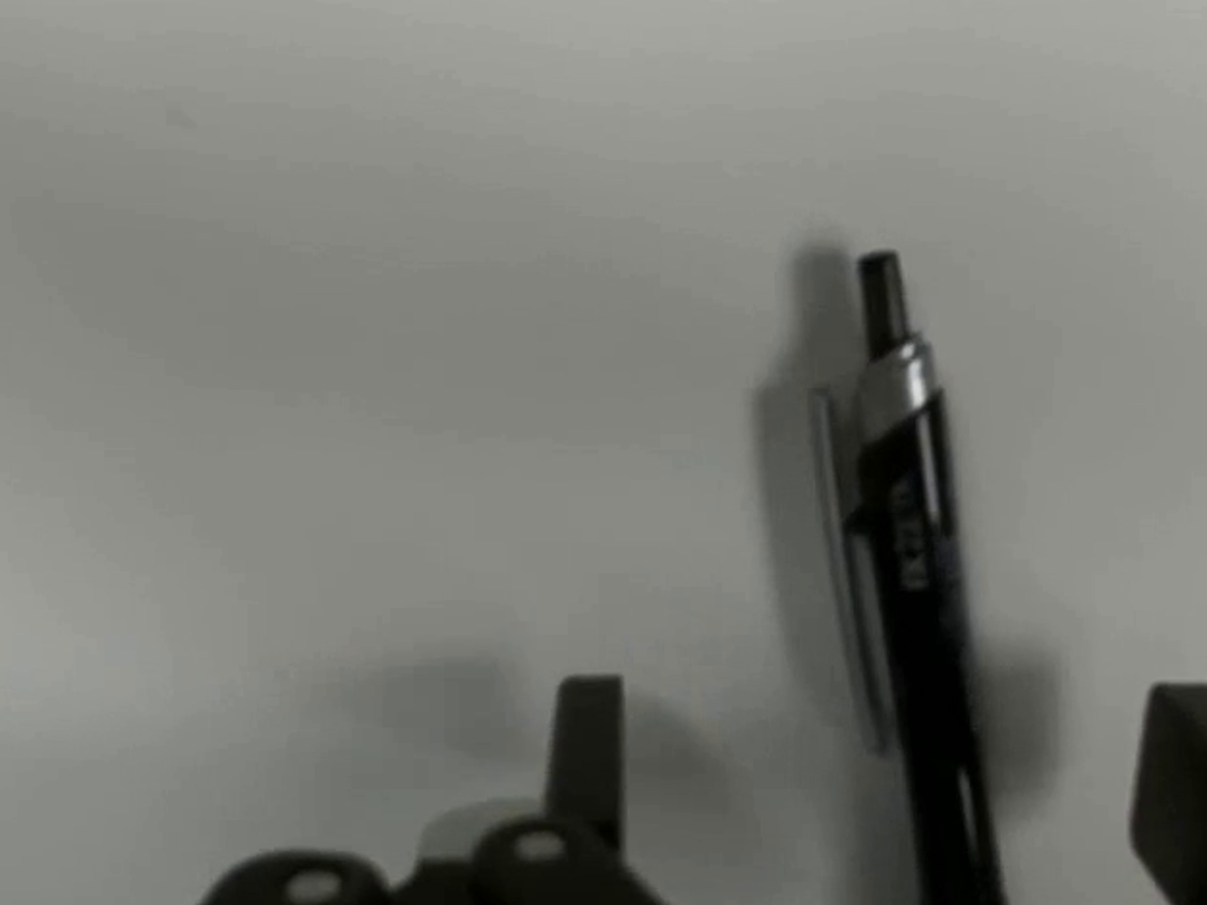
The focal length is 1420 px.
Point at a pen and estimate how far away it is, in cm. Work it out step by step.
Location: (891, 537)
Edge pixels: (850, 667), (969, 651)
Size in the image = sqrt((969 - 850)^2 + (667 - 651)^2) = 120 px
Actual size: about 1.5 cm
Depth = focal length * actual size / size in the image = 1420 * 1.5 / 120 = 17.8 cm
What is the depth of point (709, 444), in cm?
17.1
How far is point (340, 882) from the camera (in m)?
0.115
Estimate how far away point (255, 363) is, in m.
0.168
